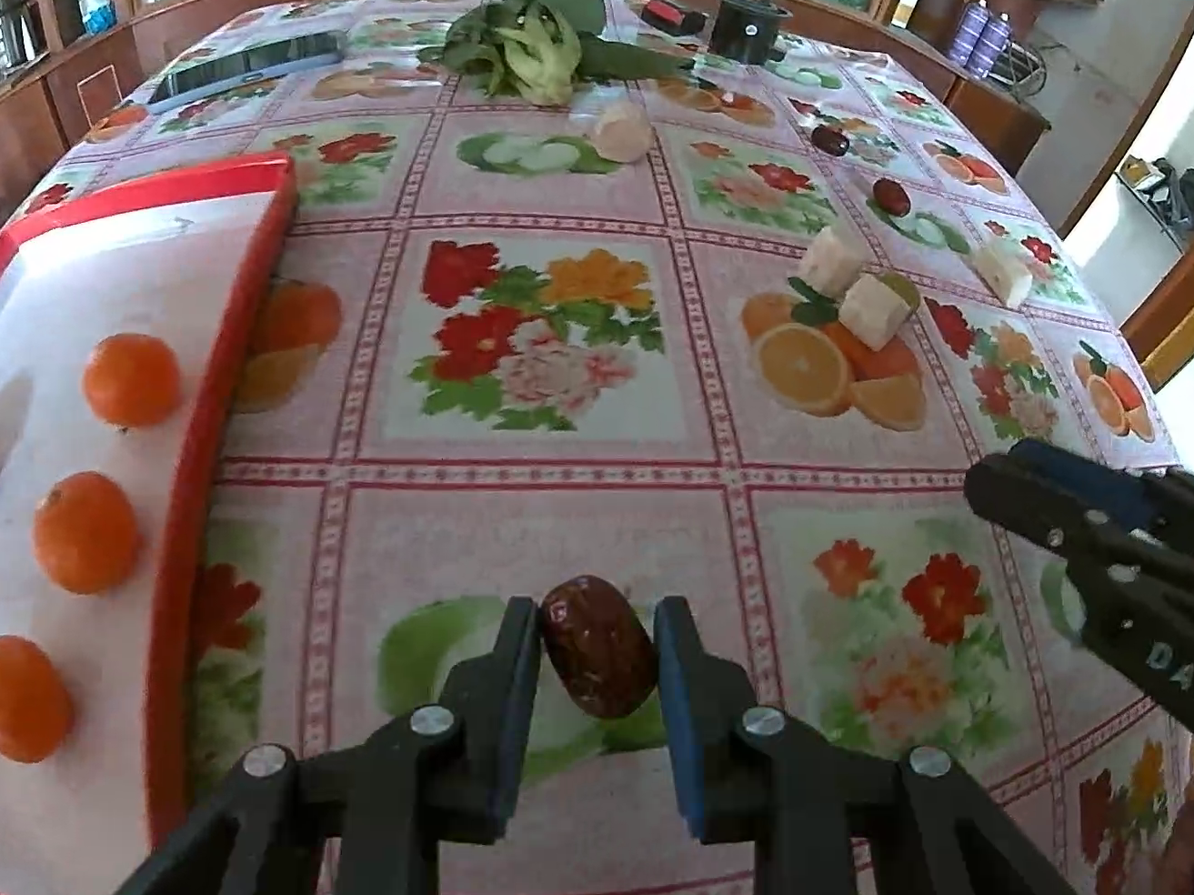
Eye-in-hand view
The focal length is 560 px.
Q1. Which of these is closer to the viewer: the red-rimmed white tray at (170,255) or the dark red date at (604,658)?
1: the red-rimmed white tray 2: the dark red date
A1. 2

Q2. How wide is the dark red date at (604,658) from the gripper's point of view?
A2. 2.0 cm

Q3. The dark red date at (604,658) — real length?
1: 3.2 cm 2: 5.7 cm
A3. 1

